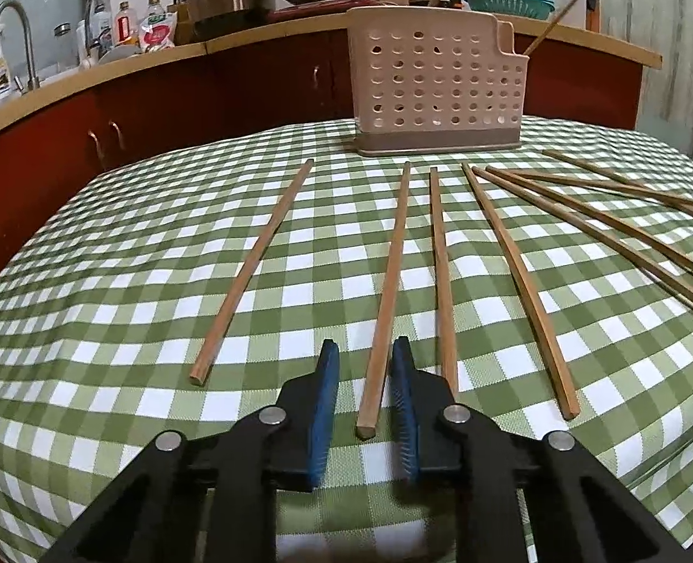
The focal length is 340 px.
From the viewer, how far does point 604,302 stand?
13.6 centimetres

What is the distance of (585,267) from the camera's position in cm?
15.8

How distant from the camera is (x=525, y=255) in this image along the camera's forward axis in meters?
0.17

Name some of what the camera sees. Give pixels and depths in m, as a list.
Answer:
- wooden counter (142, 59): 0.523 m
- beige perforated utensil holder (435, 86): 0.269 m
- green checked tablecloth (91, 308): 0.163 m

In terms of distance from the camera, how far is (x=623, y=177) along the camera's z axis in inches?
9.69

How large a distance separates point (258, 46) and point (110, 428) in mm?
858

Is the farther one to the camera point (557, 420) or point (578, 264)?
point (578, 264)

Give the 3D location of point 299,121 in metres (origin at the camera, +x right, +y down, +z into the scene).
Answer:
(-0.120, -0.396, 0.782)

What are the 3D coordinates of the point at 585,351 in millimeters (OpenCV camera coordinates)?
(100, 31, 117)

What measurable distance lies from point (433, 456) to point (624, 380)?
0.326 ft

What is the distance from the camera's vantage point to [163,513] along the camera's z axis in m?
0.04

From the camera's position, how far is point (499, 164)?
0.922ft

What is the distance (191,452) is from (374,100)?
0.30 meters

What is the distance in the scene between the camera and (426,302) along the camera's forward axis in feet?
0.50

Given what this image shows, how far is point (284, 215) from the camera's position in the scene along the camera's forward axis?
23.0 centimetres

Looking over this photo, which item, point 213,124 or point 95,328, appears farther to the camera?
point 213,124

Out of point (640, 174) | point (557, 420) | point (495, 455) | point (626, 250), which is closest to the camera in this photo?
point (495, 455)

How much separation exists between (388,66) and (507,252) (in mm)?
202
